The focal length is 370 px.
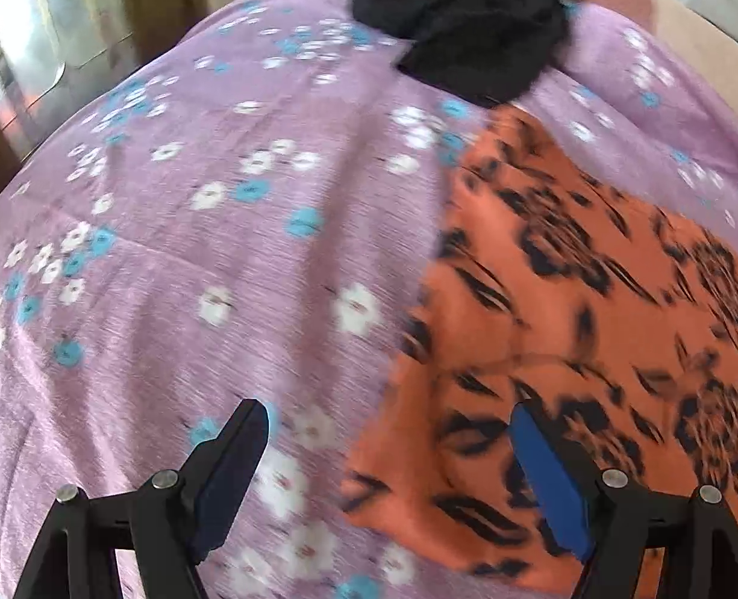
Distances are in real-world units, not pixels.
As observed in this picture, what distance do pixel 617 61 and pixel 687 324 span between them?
0.360m

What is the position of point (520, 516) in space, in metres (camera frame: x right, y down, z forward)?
(0.058, 0.084, 0.117)

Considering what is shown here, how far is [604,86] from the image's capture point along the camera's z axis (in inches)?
13.01

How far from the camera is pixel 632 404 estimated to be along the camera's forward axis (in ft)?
0.447

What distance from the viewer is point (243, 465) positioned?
0.083 metres

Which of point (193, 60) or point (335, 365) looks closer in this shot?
point (335, 365)

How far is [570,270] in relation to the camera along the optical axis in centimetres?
16.2

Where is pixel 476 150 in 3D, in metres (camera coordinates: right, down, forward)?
(0.066, -0.094, 0.212)

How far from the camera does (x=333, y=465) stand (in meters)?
0.142

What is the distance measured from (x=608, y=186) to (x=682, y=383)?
15.6 centimetres

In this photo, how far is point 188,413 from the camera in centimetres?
14.8

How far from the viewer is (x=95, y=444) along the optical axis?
0.130 meters

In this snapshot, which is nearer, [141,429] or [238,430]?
[238,430]

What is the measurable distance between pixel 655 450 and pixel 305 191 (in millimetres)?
243

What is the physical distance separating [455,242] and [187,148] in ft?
0.734

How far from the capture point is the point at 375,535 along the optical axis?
12.7 centimetres

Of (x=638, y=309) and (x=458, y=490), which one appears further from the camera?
(x=638, y=309)
